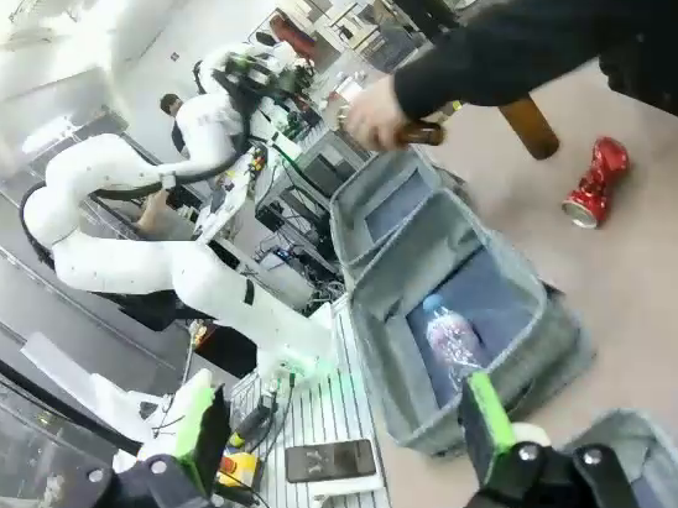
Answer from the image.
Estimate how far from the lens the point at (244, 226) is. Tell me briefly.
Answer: Roughly 2.64 meters from the viewpoint.
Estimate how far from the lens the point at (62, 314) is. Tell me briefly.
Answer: Roughly 3.63 meters from the viewpoint.
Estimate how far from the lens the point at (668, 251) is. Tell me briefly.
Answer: Roughly 0.39 meters from the viewpoint.
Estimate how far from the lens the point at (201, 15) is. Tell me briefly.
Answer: Roughly 4.85 meters from the viewpoint.
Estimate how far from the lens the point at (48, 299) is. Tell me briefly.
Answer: Roughly 3.57 meters from the viewpoint.
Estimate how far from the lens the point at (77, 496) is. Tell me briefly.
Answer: Roughly 0.08 meters from the viewpoint.
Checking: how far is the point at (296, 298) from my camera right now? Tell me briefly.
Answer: Roughly 2.57 meters from the viewpoint.
